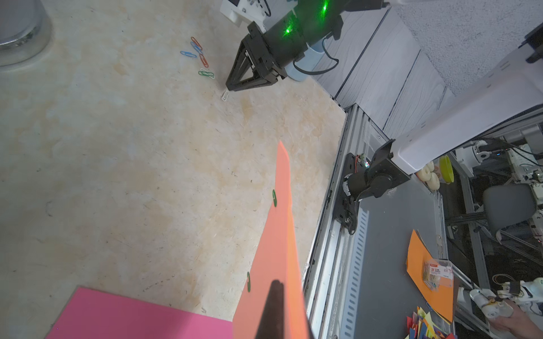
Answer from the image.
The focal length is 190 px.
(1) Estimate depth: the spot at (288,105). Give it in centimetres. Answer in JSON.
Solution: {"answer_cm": 46.5}
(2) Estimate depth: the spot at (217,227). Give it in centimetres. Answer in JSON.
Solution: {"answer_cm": 29.5}
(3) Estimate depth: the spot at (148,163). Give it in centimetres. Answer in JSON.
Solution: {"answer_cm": 26.9}
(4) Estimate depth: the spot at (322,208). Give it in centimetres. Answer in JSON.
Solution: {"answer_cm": 43.2}
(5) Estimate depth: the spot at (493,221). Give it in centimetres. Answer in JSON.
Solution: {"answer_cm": 133.3}
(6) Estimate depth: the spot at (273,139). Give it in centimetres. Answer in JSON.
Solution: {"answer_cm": 40.8}
